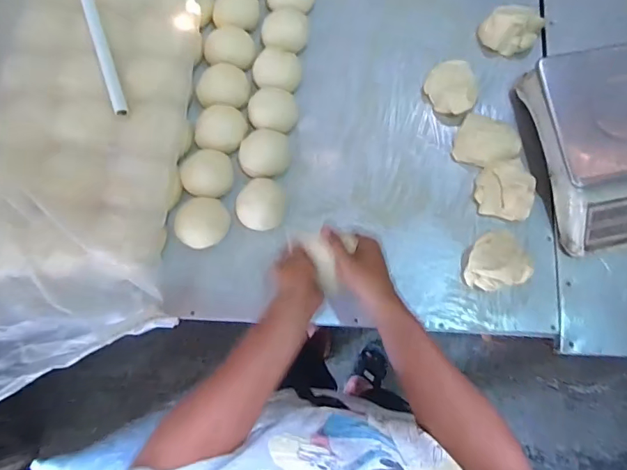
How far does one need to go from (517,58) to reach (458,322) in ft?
1.67

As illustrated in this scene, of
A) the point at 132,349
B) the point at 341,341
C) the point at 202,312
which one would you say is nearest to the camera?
the point at 202,312

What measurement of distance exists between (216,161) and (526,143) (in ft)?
1.86

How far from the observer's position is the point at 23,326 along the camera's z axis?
0.79 meters

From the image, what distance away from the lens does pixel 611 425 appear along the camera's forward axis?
140.2 cm

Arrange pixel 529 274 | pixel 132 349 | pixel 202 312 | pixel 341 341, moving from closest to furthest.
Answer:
pixel 529 274 < pixel 202 312 < pixel 341 341 < pixel 132 349

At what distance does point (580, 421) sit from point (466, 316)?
109.7 centimetres

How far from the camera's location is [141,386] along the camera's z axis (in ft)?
5.78

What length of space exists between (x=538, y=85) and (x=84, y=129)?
0.77 metres

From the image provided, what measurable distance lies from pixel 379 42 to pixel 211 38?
31.9cm

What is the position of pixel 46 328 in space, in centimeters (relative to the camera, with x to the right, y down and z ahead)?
(-46.6, 16.3, 79.9)

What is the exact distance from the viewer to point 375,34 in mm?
806

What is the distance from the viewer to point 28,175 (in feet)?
2.38

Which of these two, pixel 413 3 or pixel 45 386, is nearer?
pixel 413 3

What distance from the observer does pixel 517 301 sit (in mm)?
697

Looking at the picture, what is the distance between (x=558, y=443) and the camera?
1.40m

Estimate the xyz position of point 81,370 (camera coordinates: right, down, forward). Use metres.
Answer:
(-0.833, 0.489, 1.636)

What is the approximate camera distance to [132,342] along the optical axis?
1.74 m

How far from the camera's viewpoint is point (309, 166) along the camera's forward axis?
30.55 inches

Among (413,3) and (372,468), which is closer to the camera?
(372,468)

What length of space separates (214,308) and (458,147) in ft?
1.69

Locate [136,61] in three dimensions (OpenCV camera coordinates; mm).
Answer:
(-307, -306, 768)

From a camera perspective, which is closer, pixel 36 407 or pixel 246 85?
pixel 246 85
